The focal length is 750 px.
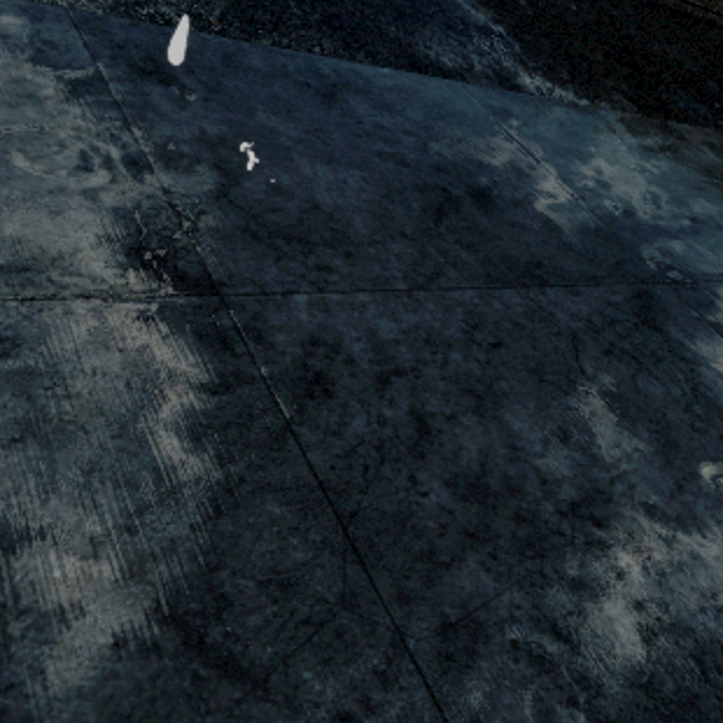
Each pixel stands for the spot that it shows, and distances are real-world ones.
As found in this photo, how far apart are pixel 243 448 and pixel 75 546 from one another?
0.28 m

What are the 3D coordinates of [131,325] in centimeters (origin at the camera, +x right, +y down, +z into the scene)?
(-37, -6, 127)

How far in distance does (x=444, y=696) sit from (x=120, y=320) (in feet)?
2.55

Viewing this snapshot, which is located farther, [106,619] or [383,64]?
[383,64]

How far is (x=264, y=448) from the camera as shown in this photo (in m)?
1.15

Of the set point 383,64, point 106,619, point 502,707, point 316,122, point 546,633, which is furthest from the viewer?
point 383,64

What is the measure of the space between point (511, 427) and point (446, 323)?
0.30 meters

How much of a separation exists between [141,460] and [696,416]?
3.95 ft

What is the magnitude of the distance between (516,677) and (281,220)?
1.08m

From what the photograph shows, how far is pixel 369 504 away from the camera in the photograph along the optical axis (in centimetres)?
113

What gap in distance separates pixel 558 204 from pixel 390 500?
1.46 m

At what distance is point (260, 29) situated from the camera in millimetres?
3741

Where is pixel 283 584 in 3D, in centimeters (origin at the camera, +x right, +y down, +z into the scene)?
(-10, 29, 98)

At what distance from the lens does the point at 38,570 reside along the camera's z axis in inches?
35.5

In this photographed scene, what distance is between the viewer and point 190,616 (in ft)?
3.00

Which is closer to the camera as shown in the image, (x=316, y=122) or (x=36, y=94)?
(x=36, y=94)

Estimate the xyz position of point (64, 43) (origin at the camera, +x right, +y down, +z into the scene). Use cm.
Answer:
(-74, -80, 198)

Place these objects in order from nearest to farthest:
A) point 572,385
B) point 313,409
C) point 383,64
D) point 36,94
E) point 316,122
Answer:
point 313,409
point 572,385
point 36,94
point 316,122
point 383,64

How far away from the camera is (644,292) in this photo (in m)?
2.03

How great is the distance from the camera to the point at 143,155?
1691 mm

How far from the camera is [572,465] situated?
53.5 inches

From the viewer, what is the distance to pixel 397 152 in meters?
2.17
